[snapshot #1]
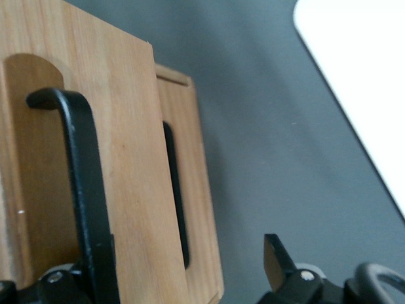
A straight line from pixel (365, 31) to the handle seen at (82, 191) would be 33.1 centimetres long.
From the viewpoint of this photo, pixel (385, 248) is 28.7 centimetres away.
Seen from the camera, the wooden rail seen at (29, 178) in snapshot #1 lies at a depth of 12.6 centimetres.
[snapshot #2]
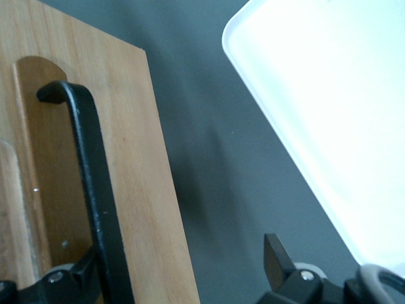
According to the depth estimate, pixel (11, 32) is 14.8 centimetres from the camera.
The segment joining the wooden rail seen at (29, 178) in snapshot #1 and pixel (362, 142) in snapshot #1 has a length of 32.0 centimetres.
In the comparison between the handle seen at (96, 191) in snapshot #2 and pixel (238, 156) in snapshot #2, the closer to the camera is the handle seen at (96, 191) in snapshot #2.
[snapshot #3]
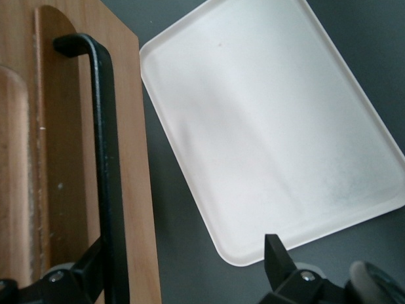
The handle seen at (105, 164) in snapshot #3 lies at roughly 13.2 centimetres from the camera.
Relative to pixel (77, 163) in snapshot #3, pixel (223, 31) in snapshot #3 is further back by 23.9 centimetres.
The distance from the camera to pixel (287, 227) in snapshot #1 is 34.0 centimetres.
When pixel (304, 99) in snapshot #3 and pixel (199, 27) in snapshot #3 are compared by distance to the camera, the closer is pixel (304, 99) in snapshot #3.
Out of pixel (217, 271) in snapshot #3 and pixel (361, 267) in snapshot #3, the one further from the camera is pixel (217, 271) in snapshot #3.
